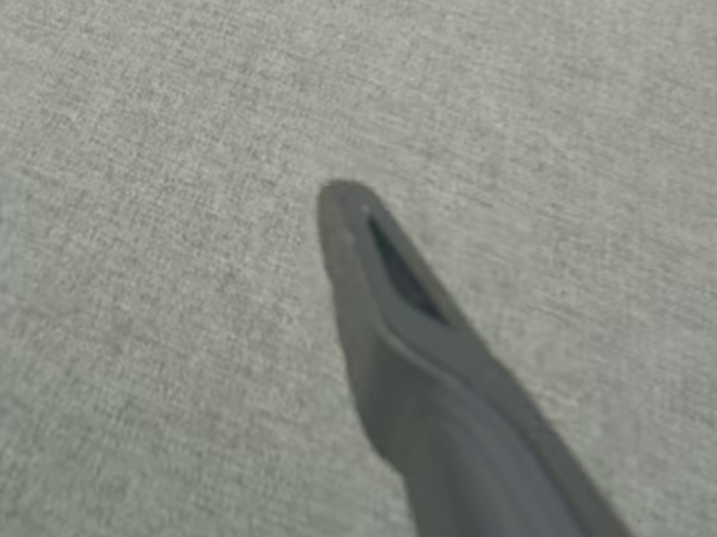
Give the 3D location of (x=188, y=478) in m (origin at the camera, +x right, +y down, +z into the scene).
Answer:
(-0.026, 0.032, 0.135)

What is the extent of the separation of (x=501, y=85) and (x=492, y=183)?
0.097ft

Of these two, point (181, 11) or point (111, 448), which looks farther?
point (181, 11)

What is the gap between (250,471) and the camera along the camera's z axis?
0.14 meters

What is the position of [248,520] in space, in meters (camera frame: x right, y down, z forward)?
(-0.017, 0.038, 0.135)

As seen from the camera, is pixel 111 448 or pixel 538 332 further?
pixel 538 332

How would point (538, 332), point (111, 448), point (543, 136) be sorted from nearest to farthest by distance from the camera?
1. point (111, 448)
2. point (538, 332)
3. point (543, 136)

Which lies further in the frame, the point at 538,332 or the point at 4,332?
the point at 538,332

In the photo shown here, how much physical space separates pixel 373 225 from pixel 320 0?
0.12m

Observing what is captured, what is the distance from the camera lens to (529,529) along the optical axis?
0.228 feet

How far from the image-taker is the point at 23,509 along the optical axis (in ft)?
0.41

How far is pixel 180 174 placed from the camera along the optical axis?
0.16 meters

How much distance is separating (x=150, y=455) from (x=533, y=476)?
79 millimetres

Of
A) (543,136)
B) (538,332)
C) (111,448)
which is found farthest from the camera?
(543,136)

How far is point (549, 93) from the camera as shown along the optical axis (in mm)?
200

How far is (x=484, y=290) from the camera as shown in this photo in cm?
16.7

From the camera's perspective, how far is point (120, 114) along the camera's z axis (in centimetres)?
16.5

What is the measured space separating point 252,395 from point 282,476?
1.3cm

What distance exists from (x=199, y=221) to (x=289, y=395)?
0.117 feet

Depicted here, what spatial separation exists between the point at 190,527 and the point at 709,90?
0.518 ft

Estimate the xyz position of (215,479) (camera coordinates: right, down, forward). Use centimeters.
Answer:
(-2.2, 3.2, 13.7)

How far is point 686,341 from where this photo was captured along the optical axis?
0.17m

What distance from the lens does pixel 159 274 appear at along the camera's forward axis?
0.492 feet
